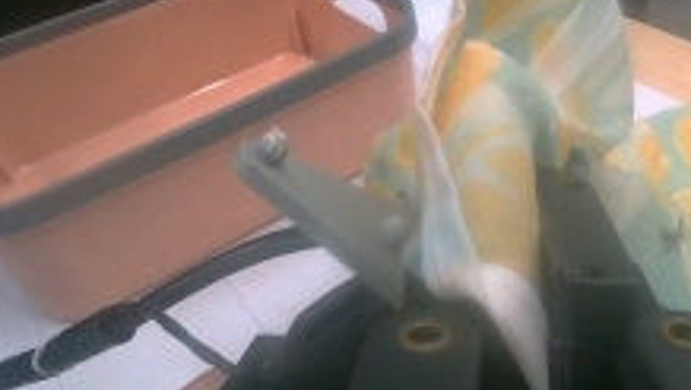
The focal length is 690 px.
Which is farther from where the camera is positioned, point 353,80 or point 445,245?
point 353,80

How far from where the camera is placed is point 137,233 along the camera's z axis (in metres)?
0.367

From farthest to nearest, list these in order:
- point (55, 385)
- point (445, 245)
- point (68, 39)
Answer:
point (68, 39) → point (55, 385) → point (445, 245)

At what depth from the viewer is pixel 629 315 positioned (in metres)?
0.073

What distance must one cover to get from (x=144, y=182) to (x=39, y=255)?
2.25 inches

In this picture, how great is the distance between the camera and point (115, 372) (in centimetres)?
35.9

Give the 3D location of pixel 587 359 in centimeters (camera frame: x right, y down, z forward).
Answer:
(2.7, 1.8, 7.4)

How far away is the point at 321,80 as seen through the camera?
373 mm

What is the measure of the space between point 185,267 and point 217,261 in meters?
0.017

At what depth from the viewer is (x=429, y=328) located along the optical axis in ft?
0.244

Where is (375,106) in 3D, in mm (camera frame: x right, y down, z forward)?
(19, -52, 404)

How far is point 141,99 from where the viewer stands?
53.1cm

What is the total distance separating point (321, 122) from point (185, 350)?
138mm

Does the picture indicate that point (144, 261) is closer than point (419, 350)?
No

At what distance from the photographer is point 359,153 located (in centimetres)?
41.8

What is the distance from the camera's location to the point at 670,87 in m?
0.468

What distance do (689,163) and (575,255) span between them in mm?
317

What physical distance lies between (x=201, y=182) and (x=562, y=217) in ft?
0.974

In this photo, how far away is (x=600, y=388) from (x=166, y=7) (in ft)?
1.581

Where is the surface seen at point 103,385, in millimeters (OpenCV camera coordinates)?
(-114, 91, 353)

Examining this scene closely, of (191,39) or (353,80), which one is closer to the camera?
(353,80)

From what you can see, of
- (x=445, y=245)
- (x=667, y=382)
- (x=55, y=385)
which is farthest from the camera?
(x=55, y=385)

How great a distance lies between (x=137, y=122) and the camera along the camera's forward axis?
533mm
